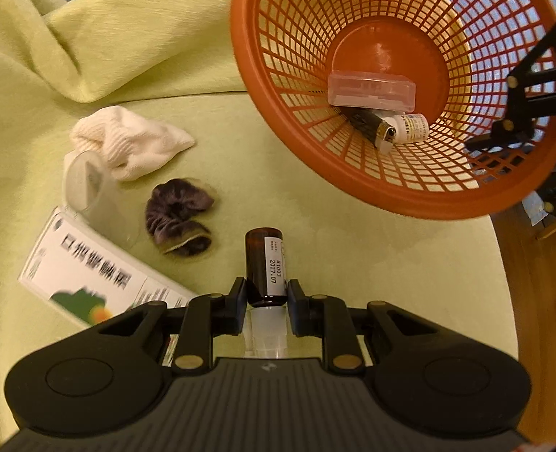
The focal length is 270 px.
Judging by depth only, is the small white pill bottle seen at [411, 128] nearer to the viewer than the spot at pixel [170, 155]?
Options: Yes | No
Yes
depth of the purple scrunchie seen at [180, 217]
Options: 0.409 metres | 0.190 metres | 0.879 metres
0.190 metres
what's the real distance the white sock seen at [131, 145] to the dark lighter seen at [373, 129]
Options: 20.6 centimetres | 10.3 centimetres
20.6 centimetres
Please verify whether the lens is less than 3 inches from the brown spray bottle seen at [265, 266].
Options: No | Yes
No
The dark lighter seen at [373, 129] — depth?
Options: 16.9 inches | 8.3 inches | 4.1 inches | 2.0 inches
8.3 inches
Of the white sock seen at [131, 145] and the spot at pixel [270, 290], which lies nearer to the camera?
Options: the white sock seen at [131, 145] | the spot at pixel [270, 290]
the spot at pixel [270, 290]
